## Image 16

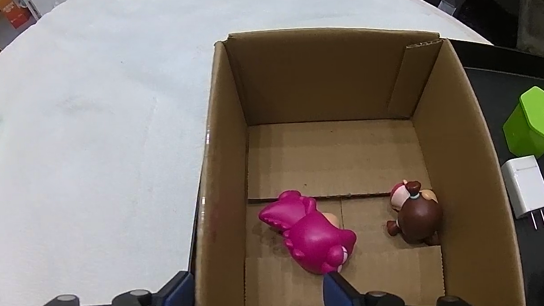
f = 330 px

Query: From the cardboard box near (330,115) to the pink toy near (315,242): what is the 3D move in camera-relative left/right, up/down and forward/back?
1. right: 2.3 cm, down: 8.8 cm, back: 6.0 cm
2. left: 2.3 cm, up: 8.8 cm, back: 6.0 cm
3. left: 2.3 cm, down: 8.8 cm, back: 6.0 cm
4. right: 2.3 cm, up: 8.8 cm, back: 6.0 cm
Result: 3
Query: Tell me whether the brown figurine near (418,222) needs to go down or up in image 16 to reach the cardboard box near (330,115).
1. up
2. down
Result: 1
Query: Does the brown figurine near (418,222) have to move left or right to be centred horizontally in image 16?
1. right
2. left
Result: 2
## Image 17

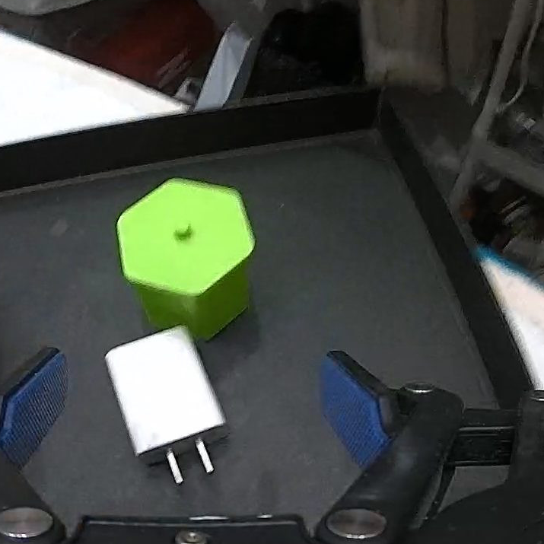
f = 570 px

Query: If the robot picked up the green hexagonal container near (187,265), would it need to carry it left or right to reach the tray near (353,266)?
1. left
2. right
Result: 2
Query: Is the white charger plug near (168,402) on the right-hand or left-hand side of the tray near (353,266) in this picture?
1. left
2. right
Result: 1
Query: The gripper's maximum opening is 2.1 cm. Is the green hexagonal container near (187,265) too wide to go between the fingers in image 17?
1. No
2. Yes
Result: 2
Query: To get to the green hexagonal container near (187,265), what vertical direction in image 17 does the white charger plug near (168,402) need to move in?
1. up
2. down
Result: 1
